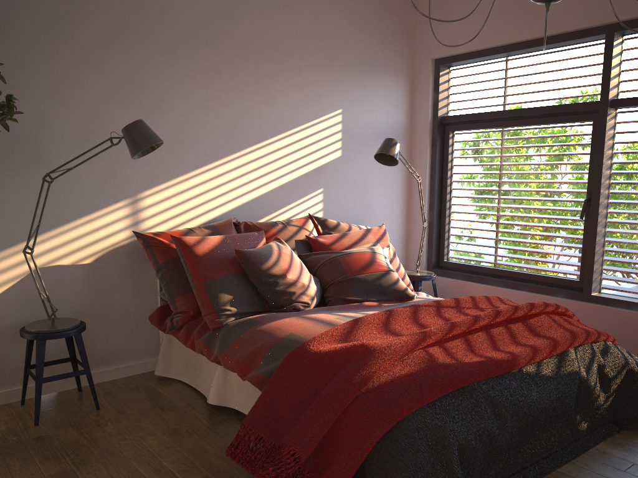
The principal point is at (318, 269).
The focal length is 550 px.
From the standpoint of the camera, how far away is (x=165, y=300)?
12.0ft

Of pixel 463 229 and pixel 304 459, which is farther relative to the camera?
pixel 463 229

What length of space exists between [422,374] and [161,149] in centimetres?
234

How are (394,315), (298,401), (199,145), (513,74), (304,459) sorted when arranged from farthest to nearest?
(513,74), (199,145), (394,315), (298,401), (304,459)

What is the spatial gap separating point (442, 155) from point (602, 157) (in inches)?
58.0

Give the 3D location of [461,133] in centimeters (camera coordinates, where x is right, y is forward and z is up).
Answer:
(127, 490, 121)

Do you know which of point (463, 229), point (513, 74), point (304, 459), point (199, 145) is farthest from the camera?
point (463, 229)

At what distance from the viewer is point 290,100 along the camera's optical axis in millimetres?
4204

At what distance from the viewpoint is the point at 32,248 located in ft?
9.83

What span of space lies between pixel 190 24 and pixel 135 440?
8.60 feet

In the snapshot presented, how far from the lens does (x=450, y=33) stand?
4.69 meters

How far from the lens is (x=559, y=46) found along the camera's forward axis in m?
4.16

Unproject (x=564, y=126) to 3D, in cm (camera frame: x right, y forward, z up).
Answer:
(187, 419, 108)

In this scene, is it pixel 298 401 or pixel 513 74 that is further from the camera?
pixel 513 74

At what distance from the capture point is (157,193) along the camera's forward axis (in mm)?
3638

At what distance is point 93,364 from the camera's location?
3517 millimetres

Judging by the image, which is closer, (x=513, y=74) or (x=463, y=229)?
(x=513, y=74)

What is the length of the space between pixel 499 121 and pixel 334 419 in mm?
3398

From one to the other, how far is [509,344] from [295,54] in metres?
2.72

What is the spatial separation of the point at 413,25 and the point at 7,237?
3759 mm

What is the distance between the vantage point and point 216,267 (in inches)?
127

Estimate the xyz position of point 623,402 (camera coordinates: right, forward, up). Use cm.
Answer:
(163, 295, -71)

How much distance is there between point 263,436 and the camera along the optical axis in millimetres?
2282
